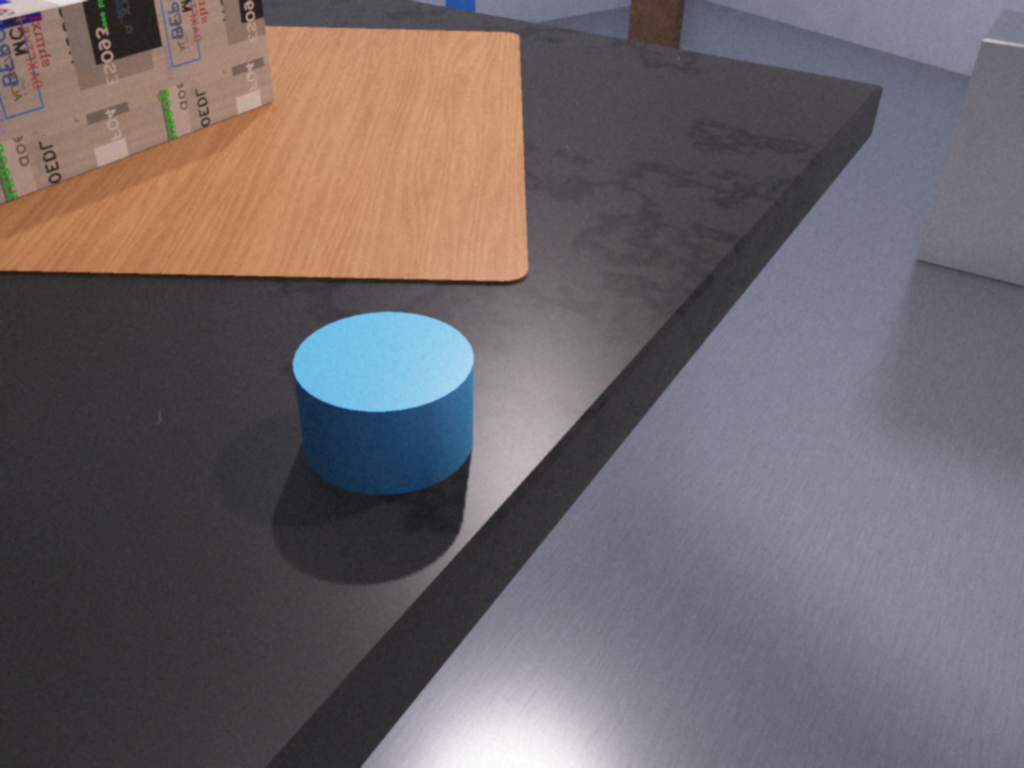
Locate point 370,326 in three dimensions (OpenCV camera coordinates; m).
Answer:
(-0.036, -0.014, 0.239)

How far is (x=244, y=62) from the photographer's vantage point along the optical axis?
1.377ft

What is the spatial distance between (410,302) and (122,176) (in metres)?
0.149

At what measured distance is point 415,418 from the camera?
214 millimetres

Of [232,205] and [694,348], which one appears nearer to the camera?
[694,348]

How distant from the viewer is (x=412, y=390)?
21.7 cm

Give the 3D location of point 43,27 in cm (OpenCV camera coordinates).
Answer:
(-16.6, -12.6, 33.6)

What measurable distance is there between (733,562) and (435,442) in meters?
1.068

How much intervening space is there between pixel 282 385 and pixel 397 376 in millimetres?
53

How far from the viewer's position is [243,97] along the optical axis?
42.6cm

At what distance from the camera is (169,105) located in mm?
393

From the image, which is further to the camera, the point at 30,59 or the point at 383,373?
the point at 30,59

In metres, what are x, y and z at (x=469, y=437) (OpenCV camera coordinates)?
(-0.011, 0.013, 0.235)

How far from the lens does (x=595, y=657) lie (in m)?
1.092

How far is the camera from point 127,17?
0.363 metres

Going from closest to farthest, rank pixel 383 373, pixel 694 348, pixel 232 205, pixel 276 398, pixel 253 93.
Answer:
pixel 383 373 < pixel 276 398 < pixel 694 348 < pixel 232 205 < pixel 253 93

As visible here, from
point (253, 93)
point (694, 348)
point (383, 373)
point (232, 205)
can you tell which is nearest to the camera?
point (383, 373)

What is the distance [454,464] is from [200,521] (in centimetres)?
6.0

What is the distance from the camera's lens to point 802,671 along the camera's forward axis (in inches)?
42.67

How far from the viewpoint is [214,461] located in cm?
23.3

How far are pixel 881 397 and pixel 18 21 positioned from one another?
143.5 centimetres

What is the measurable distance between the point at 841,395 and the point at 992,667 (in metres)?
0.536

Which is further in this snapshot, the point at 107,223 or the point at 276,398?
the point at 107,223
